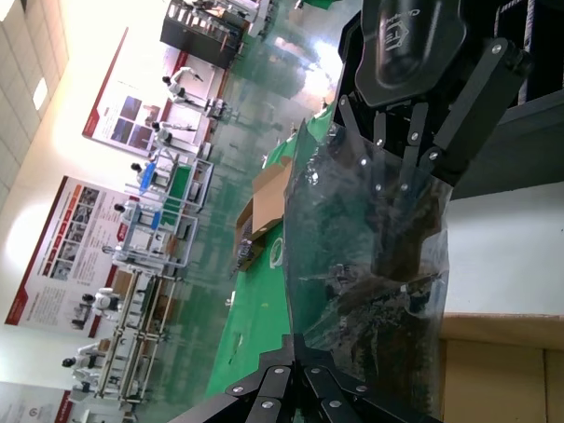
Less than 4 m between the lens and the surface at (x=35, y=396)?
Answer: No
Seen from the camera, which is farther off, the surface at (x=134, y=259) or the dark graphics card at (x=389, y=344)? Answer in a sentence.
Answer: The surface at (x=134, y=259) is deeper.
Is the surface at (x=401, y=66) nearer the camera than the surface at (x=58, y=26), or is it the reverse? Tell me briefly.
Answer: The surface at (x=401, y=66).
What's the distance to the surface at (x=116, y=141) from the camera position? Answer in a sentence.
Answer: It's about 6.84 m away.
